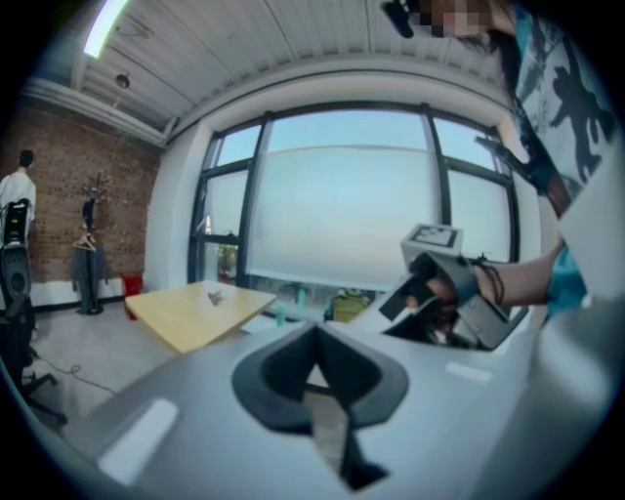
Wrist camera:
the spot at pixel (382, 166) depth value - 1148 mm
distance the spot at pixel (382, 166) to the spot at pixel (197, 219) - 2262 mm
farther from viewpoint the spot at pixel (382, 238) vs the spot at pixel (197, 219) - The spot at pixel (197, 219)
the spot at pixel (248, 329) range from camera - 1040 mm
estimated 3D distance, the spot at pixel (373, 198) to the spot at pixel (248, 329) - 1497 mm
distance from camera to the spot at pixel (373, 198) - 1167 mm
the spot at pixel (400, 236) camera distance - 1112 mm
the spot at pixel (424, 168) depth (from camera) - 1054 mm
